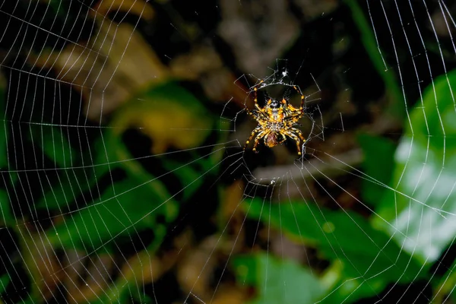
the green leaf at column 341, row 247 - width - 32 millimeters
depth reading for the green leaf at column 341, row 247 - 211 millimeters
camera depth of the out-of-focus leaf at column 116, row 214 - 242 millimeters
